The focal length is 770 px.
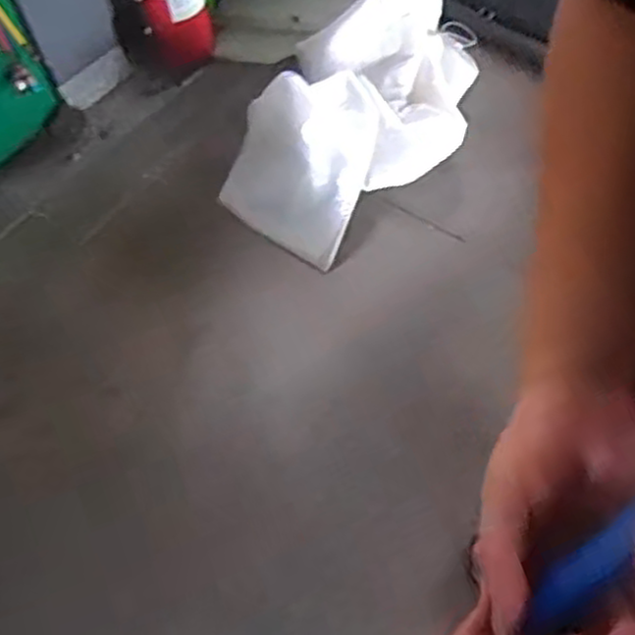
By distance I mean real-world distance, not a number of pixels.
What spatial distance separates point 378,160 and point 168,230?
1.771 ft

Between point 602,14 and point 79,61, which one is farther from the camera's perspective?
point 79,61

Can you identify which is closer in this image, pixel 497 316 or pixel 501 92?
pixel 497 316

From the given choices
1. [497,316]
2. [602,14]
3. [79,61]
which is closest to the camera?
[602,14]

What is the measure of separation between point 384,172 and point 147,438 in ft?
2.321

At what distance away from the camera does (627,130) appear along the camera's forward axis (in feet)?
1.237

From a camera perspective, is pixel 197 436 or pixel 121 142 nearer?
pixel 197 436

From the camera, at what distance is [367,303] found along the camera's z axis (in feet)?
5.293

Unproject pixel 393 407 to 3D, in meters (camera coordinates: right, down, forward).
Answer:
(0.155, 0.176, 1.565)

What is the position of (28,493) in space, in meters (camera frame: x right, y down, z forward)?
(-0.514, 0.308, 1.569)

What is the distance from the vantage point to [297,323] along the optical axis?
1596 millimetres

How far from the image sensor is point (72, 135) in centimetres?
181.0

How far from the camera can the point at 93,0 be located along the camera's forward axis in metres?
1.688

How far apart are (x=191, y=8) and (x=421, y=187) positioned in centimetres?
71.7

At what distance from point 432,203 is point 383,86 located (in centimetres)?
30.5

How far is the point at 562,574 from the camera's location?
1.276ft

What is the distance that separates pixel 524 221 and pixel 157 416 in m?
0.860

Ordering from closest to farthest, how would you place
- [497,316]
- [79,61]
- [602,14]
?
[602,14] < [497,316] < [79,61]

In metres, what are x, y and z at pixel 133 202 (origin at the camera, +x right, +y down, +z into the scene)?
(-0.410, -0.267, 1.808)

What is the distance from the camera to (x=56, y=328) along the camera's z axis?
160.0 centimetres

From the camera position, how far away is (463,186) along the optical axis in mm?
1679

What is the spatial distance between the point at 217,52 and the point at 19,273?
711 mm

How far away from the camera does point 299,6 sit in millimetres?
1983
